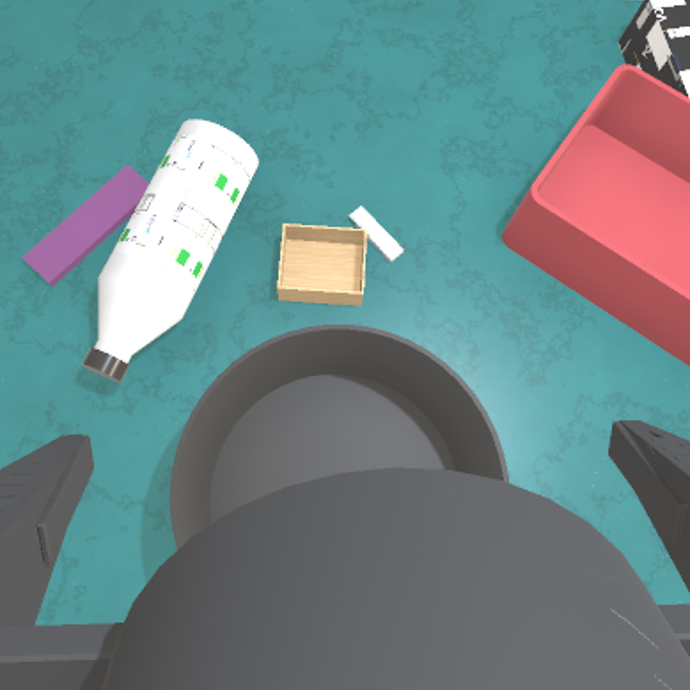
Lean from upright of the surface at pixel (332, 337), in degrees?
2
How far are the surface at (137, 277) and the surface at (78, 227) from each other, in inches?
4.2
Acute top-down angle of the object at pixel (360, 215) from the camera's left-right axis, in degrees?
49
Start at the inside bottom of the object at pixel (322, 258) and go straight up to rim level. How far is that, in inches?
1.1
